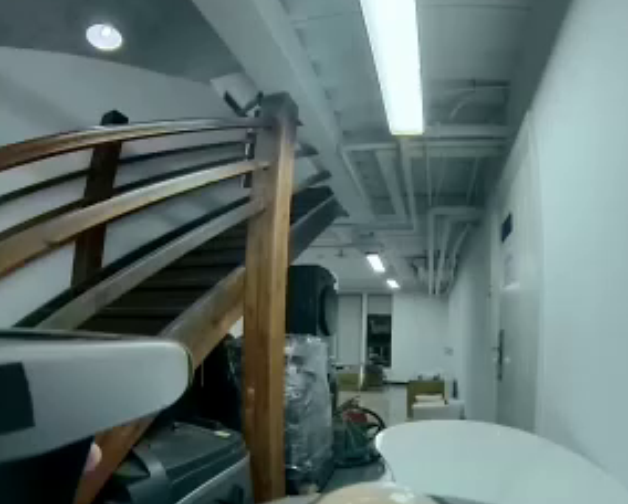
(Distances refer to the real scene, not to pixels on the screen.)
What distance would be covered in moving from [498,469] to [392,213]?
285.9 centimetres

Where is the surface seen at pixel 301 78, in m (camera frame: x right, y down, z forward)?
(-0.078, -0.849, 1.639)

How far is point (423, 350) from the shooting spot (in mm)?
4518

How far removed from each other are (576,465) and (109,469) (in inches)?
47.98

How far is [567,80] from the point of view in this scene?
88.4 cm

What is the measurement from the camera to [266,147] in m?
1.623

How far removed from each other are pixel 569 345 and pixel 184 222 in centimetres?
281.0

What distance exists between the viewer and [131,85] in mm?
2636

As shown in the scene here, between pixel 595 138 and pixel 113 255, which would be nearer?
pixel 595 138

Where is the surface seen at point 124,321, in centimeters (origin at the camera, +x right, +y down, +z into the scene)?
(-71.1, 22.9, 118.9)

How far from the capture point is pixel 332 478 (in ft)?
6.103

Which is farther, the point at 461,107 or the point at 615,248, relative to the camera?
the point at 461,107

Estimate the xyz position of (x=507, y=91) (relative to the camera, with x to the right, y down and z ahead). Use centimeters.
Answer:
(102.8, -95.7, 167.2)

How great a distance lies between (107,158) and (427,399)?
414.4 centimetres

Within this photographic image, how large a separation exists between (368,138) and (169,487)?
6.984 feet

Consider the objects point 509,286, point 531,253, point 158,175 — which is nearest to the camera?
point 531,253

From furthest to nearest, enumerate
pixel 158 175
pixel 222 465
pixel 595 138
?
1. pixel 158 175
2. pixel 222 465
3. pixel 595 138

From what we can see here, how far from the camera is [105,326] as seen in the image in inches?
46.91

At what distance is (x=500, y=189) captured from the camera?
6.351ft

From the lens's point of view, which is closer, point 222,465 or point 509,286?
point 222,465

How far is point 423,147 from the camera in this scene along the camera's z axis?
6.601ft

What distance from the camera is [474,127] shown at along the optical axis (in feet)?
5.756

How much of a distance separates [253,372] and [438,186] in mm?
2116
